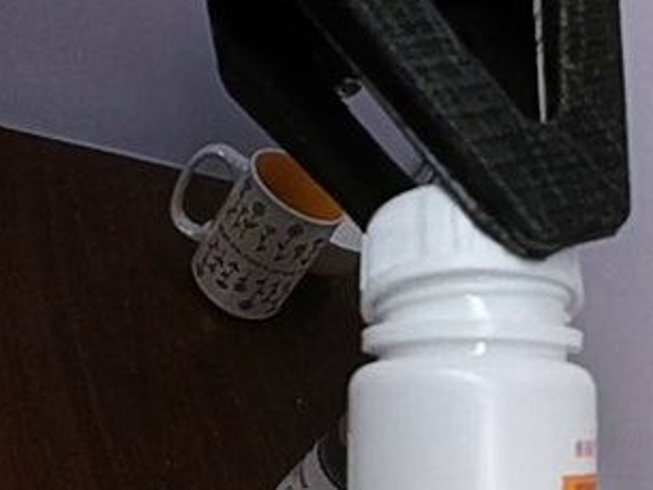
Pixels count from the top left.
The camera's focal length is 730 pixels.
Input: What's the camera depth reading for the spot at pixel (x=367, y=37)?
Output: 3.4 in.
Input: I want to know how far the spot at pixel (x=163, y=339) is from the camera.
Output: 21.4 in.
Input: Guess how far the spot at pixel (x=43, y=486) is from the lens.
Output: 15.5 in.
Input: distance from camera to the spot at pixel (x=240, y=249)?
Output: 22.2 in.
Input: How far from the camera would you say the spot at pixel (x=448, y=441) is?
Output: 3.1 in.
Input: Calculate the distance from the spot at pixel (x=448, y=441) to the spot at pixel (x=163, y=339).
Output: 19.1 in.
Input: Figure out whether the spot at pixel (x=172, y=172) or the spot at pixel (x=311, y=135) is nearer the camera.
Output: The spot at pixel (x=311, y=135).
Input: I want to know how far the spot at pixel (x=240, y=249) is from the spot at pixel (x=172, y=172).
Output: 7.4 in.
